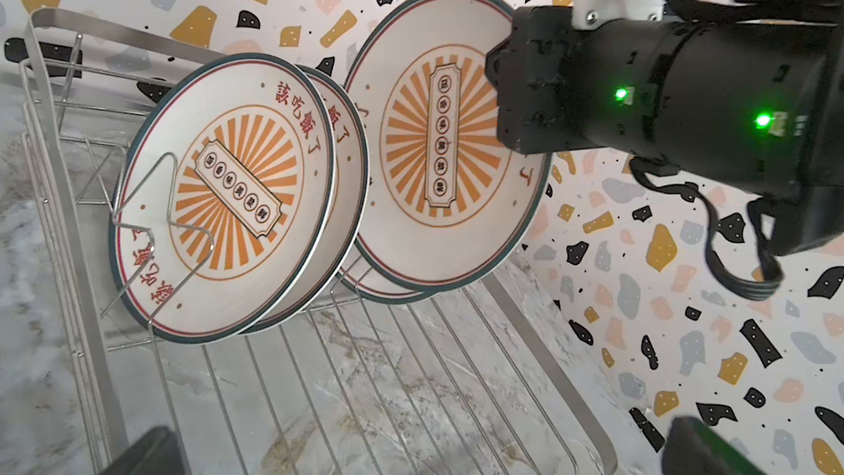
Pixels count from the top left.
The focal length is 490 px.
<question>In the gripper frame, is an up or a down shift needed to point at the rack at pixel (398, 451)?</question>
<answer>Down</answer>
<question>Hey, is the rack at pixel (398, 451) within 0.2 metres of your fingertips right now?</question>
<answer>No</answer>
